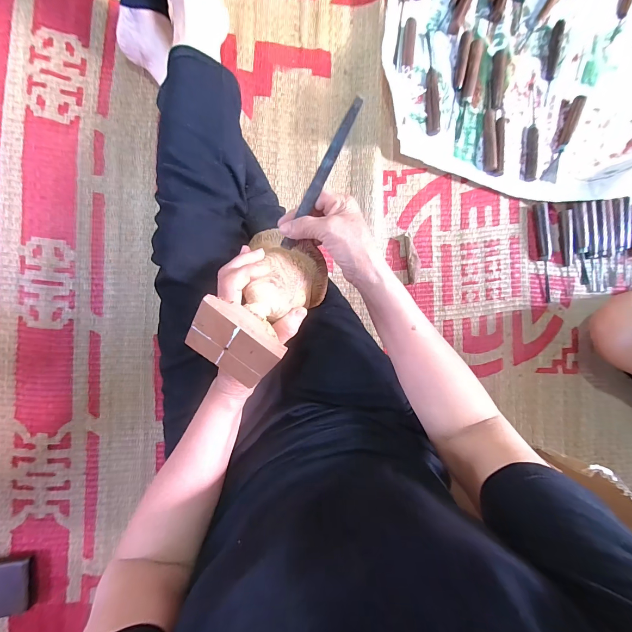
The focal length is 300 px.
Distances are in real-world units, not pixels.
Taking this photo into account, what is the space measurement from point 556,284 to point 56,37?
0.954 metres

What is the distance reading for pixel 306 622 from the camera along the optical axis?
0.169 meters

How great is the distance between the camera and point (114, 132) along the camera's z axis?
1.638 ft

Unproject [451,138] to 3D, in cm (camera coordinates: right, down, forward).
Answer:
(24.9, -32.6, 56.0)

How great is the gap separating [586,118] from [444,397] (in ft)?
2.140

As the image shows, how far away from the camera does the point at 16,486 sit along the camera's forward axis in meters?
0.463

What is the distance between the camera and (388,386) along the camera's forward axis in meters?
0.411

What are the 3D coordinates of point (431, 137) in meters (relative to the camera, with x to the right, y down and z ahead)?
(0.210, -0.325, 0.556)

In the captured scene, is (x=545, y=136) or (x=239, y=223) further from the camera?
(x=545, y=136)

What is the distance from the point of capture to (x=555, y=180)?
1.908ft

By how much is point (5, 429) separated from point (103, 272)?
0.280 m

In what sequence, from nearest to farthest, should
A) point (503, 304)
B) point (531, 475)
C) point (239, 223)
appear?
point (531, 475), point (239, 223), point (503, 304)

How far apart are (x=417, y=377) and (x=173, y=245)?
298 mm

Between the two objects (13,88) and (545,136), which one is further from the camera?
(545,136)

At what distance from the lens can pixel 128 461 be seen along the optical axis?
0.496 meters

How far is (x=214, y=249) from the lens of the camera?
1.131 ft

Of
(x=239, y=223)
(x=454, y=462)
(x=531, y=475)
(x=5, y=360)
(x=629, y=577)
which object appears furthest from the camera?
(x=5, y=360)

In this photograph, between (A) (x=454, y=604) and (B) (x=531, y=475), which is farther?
(B) (x=531, y=475)

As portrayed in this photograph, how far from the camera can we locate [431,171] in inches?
22.19

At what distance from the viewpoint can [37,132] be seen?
0.475 meters

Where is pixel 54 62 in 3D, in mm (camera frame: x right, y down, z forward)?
(-412, -398, 476)

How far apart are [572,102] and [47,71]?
91.1 cm

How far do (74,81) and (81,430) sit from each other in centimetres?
55.9
